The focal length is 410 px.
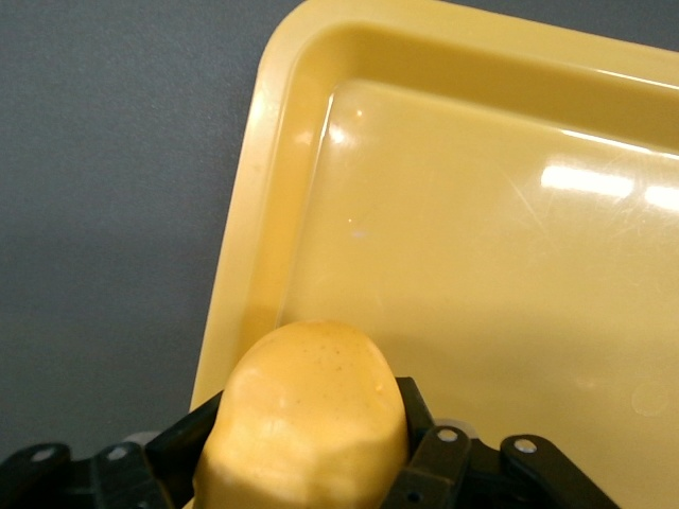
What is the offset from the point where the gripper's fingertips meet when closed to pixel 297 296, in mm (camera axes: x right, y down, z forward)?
(-10, -45, 23)

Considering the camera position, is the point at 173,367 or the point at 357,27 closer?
the point at 357,27

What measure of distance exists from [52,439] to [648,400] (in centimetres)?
28.5

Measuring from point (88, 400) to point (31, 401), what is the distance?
2.9 centimetres

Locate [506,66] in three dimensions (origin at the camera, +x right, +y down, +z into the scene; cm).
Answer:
(6.3, -7.5, 15.8)

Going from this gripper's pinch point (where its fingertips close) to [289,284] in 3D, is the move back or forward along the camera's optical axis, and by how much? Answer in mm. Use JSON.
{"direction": "forward", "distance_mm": 21}

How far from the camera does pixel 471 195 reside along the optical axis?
181 millimetres

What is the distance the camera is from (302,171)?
0.178 m

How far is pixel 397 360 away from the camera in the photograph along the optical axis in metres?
0.188

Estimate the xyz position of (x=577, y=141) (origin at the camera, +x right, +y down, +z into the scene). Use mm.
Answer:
(102, -51, 177)

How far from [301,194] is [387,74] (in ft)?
0.205

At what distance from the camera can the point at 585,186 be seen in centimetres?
17.8

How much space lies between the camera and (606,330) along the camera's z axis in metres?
0.183

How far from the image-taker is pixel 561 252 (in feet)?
0.593

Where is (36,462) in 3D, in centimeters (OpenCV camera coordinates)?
(-7.6, 5.1, 10.1)

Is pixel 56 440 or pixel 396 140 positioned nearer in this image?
pixel 396 140

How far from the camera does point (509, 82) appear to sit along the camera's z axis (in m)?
0.165

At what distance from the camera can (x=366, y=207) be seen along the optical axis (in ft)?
0.600

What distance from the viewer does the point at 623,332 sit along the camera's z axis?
182 millimetres

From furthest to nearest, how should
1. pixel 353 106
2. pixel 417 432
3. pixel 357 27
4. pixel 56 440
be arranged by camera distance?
pixel 56 440 → pixel 353 106 → pixel 357 27 → pixel 417 432

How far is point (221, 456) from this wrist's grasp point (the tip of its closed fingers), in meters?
0.058

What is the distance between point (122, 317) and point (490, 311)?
173mm

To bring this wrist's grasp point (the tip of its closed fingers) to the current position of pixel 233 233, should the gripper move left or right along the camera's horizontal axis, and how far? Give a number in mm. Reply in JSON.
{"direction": "left", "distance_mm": 32}

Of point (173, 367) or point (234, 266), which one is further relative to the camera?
point (173, 367)

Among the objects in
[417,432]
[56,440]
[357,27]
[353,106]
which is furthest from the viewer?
[56,440]

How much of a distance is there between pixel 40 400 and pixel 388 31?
0.234m

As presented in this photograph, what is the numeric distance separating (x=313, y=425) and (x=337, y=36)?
138 millimetres
